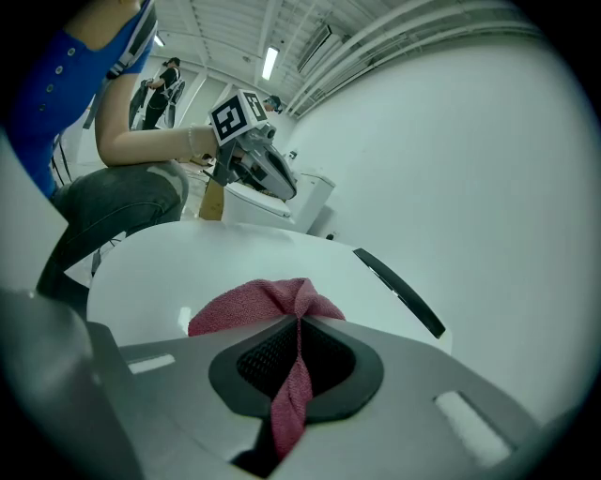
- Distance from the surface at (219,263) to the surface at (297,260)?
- About 12.7 cm.
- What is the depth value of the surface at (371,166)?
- About 75.8 cm.
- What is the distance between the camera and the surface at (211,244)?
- About 17.4 cm.
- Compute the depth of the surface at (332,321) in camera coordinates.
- About 9.2 cm.
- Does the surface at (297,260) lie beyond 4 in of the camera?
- Yep.
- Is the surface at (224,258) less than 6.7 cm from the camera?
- Nope.
